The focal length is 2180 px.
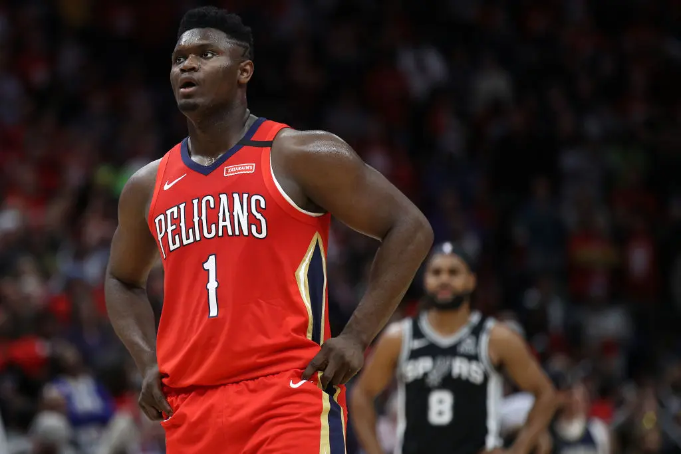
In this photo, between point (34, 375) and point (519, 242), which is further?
point (519, 242)

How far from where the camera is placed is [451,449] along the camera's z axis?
14.0 metres

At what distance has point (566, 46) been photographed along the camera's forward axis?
116ft

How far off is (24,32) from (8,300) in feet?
34.9

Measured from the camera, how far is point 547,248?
97.6 ft

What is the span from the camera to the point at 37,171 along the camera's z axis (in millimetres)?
26609

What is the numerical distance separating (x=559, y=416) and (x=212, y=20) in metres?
12.2

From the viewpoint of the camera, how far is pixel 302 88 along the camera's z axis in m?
32.8

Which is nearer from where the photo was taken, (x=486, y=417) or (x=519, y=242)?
(x=486, y=417)

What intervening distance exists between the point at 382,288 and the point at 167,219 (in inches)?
37.0

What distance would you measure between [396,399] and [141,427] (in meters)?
3.35

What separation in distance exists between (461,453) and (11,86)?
15721 millimetres

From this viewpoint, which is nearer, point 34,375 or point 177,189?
point 177,189

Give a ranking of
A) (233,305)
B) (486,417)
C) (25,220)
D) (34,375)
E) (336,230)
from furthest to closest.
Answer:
(336,230), (25,220), (34,375), (486,417), (233,305)

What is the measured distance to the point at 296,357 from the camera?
822cm

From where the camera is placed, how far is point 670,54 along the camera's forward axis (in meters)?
35.7

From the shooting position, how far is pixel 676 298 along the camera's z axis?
99.7 ft

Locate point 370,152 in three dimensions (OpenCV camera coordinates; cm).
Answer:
(43, -105, 3087)

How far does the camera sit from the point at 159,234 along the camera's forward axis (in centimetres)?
883

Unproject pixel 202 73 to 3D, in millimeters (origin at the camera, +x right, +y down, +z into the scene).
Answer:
(-546, -608, 8633)

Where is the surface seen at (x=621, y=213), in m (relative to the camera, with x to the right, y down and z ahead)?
(3.98, -0.20, 30.91)

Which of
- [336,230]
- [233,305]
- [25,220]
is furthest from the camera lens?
[336,230]

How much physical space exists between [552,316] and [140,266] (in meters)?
18.7
